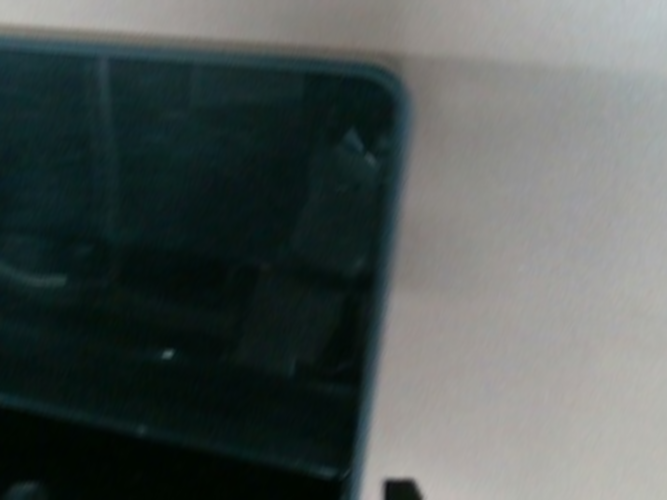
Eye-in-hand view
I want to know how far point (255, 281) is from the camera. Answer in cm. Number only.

33.4

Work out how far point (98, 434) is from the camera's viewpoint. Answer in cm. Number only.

38.5

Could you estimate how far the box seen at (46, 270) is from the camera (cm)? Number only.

35.7

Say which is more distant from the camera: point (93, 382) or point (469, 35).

point (93, 382)

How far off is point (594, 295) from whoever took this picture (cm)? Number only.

30.7

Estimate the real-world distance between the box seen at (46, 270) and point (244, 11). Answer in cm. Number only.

18.0

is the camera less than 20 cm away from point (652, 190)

no

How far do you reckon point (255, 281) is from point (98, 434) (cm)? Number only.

14.6

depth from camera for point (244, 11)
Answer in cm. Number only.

28.5

